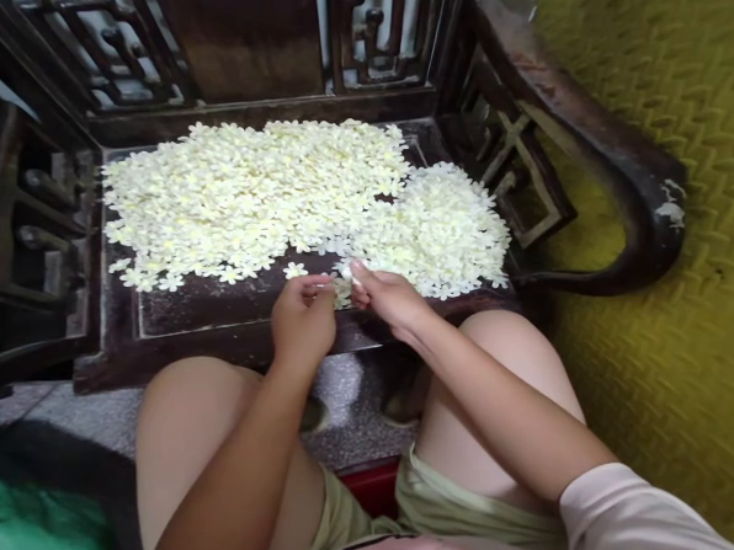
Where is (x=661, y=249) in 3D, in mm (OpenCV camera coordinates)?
(232, -26, 310)

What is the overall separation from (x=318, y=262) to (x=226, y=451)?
0.336 meters

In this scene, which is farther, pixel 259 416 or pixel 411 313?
pixel 411 313

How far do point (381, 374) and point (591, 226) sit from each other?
547 mm

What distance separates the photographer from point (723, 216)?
29.6 centimetres

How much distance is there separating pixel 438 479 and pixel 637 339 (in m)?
0.270

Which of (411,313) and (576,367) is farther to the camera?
(576,367)

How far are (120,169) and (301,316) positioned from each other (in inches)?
18.70

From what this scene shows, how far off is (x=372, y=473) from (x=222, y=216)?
1.538 feet

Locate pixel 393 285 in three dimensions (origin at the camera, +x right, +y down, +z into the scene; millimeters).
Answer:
(24, 14, 373)

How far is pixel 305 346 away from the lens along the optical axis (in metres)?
0.313

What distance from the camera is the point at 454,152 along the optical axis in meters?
0.623

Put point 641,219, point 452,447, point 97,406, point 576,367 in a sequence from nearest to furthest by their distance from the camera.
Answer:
point 641,219 → point 452,447 → point 576,367 → point 97,406

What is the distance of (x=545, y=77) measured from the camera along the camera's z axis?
414mm

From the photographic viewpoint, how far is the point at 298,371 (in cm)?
30.5

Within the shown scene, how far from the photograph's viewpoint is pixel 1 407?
768 mm

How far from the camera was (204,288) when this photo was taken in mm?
526

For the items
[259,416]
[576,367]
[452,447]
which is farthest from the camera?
[576,367]

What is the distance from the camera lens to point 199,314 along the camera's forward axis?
0.515m

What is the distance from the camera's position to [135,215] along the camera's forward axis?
548 mm

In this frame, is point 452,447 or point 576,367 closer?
point 452,447

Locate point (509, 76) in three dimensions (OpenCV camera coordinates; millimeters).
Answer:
(157, -290, 440)

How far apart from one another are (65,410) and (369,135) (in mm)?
905
